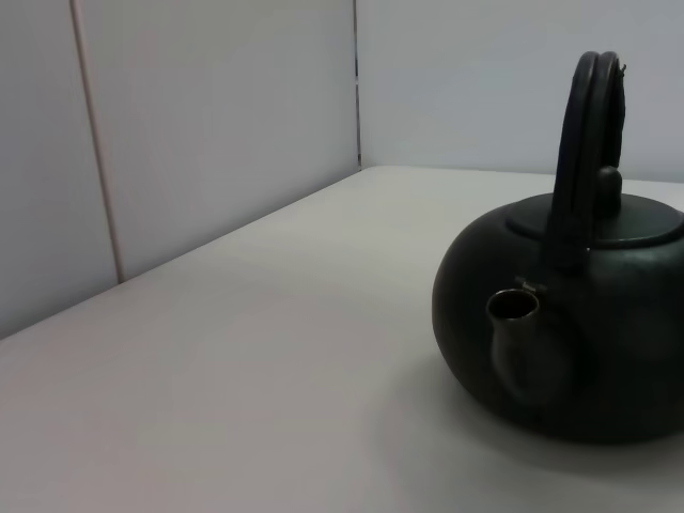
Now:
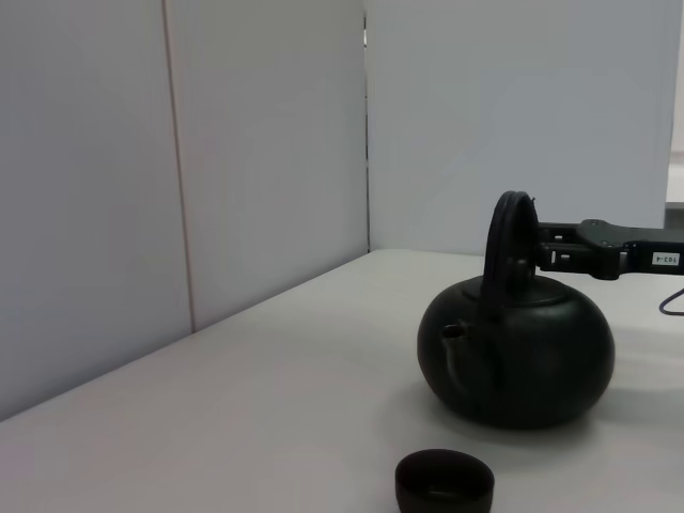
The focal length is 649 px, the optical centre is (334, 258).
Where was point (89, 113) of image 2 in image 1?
out of view
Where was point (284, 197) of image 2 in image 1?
[244, 97]
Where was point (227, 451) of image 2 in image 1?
[126, 492]
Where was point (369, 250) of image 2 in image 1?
[360, 168]
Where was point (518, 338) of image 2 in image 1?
[614, 303]
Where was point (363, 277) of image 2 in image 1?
[351, 202]
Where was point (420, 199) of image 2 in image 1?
[422, 102]
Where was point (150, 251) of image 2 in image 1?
[38, 170]
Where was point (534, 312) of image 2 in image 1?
[638, 257]
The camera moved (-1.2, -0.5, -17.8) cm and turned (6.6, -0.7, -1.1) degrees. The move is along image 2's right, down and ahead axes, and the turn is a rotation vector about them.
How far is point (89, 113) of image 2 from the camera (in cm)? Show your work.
In image 1: out of view, so can't triangulate
Depth by eye: about 52.9 cm
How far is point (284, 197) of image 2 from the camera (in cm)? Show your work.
In image 1: (244, 97)
Lens distortion: small
With the camera's turn undone = (244, 97) rotated by (-6.6, 0.7, 1.1) degrees = (256, 173)
Shift in x = 256 - 284 = -28 px
Pixels from centre = 256 - 334 = -78 px
Depth = (focal length * move right - pixels from centre * move ahead) / shift = (649 * (-1.2) - (-78) * (-17.8)) / (-28) = (-778.8 - 1388.4) / (-28) = -2167.2 / (-28) = 77.4 cm
